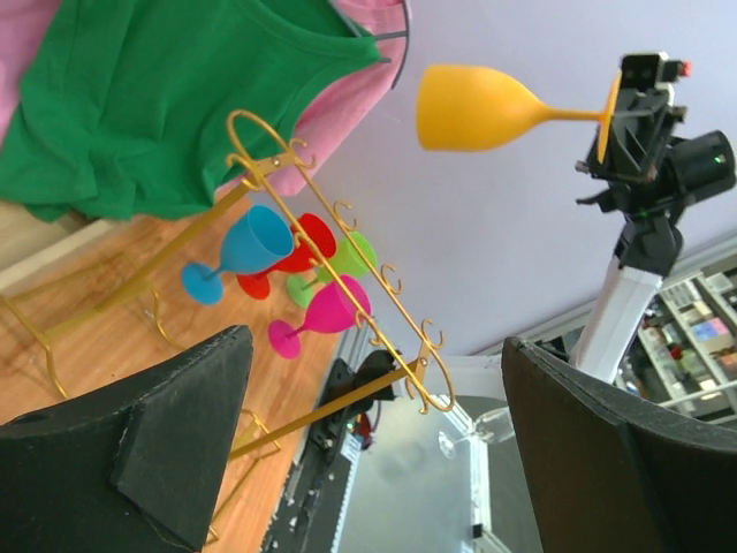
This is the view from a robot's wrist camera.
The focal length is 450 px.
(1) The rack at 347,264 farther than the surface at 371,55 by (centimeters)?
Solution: The depth gap between the surface at 371,55 and the farther rack at 347,264 is 23.7 centimetres.
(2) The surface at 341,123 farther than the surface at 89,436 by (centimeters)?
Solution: The depth gap between the surface at 89,436 and the farther surface at 341,123 is 59.4 centimetres.
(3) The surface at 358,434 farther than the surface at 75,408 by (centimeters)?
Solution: The depth gap between the surface at 75,408 and the farther surface at 358,434 is 75.9 centimetres.
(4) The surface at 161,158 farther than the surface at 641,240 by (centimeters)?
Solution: The depth gap between the surface at 641,240 and the farther surface at 161,158 is 8.8 centimetres.
